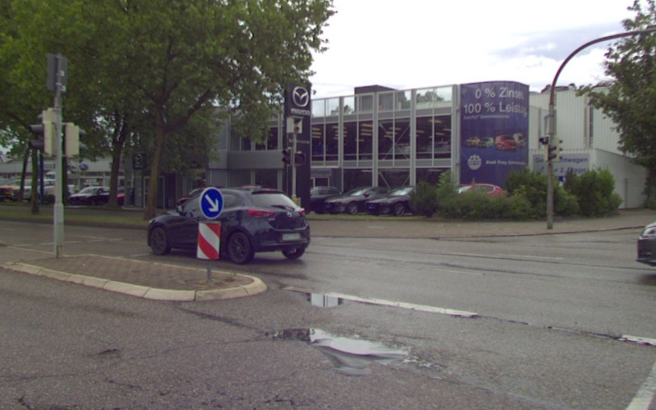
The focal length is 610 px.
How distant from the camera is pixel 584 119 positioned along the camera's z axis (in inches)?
1694

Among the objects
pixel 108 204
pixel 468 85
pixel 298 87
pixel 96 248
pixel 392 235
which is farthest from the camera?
pixel 108 204

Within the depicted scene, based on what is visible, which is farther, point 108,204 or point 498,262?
point 108,204

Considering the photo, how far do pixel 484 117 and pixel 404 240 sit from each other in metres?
14.2

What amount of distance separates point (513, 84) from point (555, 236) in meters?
13.6

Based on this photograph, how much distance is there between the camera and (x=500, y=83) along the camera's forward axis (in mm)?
30903

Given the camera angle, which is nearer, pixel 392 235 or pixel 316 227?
pixel 316 227

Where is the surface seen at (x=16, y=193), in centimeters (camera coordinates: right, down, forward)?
(-2390, -91, 4607)

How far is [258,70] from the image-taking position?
2260 cm

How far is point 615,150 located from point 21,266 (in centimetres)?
4032

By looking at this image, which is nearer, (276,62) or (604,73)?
(276,62)

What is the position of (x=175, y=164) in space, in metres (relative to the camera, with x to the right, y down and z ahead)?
(-8.49, -2.16, 33.67)

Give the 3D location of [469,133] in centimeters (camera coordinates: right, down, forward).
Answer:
(728, -358, 3175)

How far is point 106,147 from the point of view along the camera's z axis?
33.9 meters

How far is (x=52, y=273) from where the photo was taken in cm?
970

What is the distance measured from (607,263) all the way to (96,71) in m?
16.9

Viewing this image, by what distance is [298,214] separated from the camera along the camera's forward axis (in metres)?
11.0

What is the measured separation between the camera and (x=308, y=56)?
25.0 metres

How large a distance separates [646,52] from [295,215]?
94.7 ft

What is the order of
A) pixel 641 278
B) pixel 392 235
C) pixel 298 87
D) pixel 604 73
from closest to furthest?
1. pixel 641 278
2. pixel 392 235
3. pixel 298 87
4. pixel 604 73

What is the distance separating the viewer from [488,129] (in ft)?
102

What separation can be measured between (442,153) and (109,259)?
2480cm

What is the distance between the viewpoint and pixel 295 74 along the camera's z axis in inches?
1019
